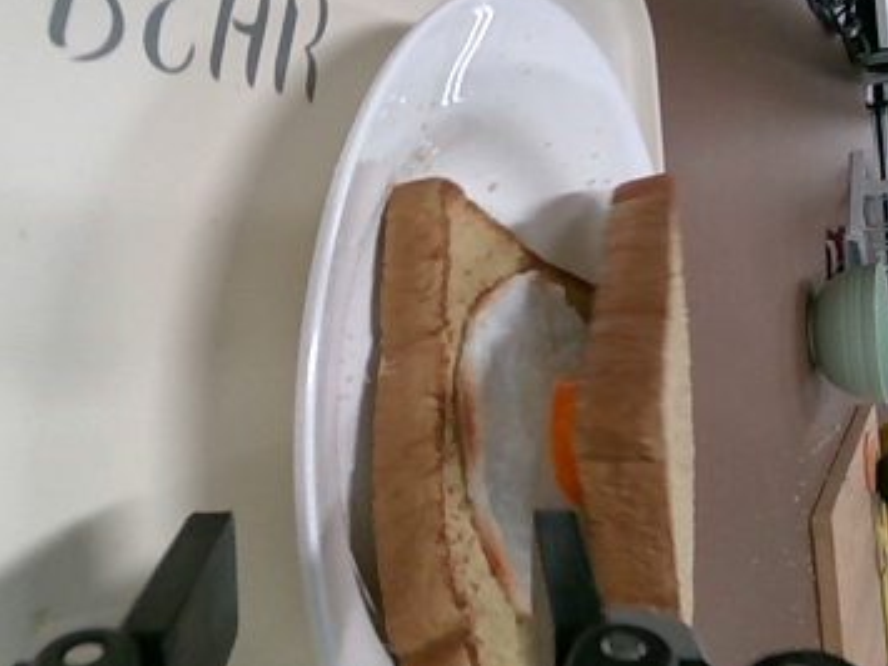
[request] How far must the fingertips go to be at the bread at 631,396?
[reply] roughly 80 millimetres
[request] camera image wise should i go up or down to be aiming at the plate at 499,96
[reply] up
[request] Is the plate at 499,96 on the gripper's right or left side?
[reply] right
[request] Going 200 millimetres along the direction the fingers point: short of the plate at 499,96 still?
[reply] no
